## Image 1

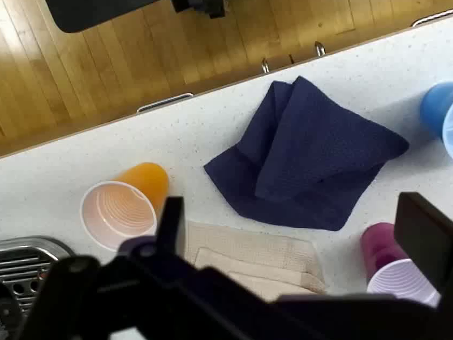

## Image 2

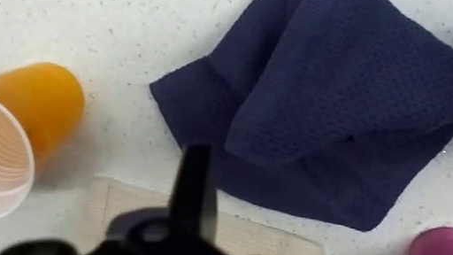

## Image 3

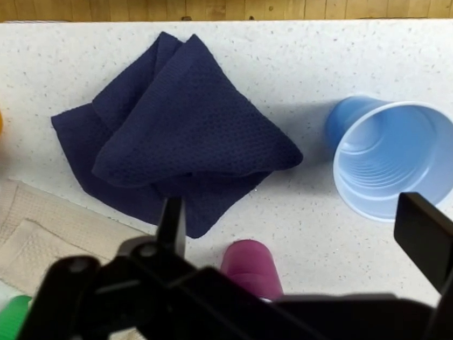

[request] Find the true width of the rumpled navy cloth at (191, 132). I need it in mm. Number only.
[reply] 184
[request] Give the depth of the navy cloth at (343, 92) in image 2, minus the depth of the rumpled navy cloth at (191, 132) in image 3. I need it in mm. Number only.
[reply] 67
